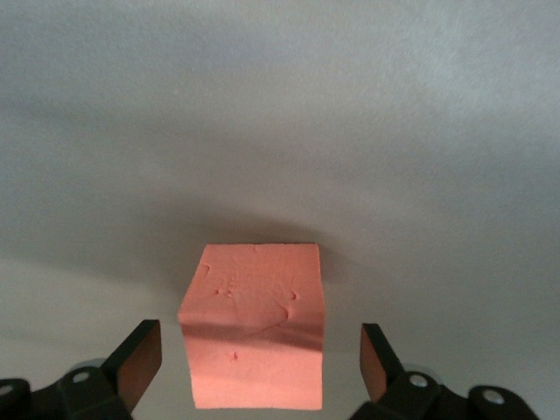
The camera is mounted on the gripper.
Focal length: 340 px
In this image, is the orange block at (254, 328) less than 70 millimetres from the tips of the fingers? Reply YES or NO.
YES
